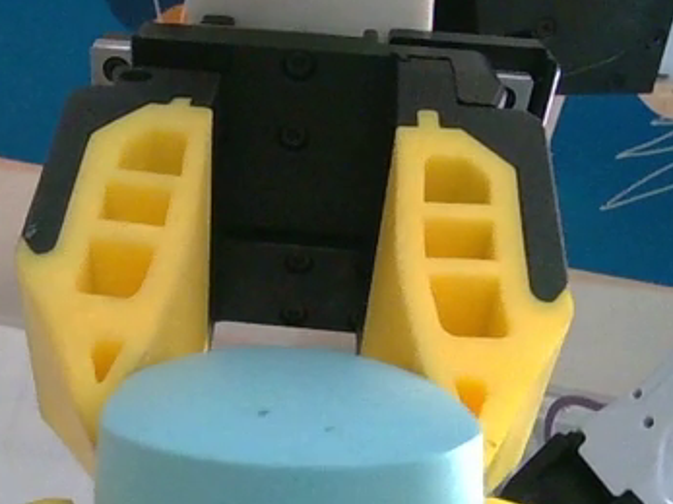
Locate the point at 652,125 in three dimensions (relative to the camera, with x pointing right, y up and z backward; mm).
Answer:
(255, 103, -650)

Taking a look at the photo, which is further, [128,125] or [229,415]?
[128,125]

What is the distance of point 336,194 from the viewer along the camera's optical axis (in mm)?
158

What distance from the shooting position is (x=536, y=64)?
6.23 inches

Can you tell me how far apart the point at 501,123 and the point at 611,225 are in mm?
593

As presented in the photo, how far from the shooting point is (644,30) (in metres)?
0.23

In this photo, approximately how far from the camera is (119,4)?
1.996 feet

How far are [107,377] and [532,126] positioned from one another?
0.08 meters

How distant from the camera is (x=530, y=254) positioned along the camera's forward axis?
4.61 inches

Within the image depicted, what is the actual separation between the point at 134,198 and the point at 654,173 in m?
0.63

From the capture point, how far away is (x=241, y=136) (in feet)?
0.50

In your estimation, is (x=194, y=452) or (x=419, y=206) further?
(x=419, y=206)

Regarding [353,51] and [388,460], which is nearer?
[388,460]

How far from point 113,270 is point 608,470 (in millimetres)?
345

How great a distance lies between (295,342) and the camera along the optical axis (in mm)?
178

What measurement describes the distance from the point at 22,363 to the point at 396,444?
0.61m

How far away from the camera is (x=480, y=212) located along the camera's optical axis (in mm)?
121

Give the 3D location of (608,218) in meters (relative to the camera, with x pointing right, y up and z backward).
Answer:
(0.232, 0.029, -0.685)

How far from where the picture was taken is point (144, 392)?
0.08 metres

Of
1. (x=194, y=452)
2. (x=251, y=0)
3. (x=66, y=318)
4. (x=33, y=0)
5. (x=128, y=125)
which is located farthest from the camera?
(x=33, y=0)

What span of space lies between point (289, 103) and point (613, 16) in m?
0.12

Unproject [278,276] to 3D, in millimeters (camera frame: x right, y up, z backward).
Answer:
(-13, -5, -165)

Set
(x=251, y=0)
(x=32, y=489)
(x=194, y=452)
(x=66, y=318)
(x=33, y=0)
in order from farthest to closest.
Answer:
(x=33, y=0) > (x=32, y=489) > (x=251, y=0) > (x=66, y=318) > (x=194, y=452)
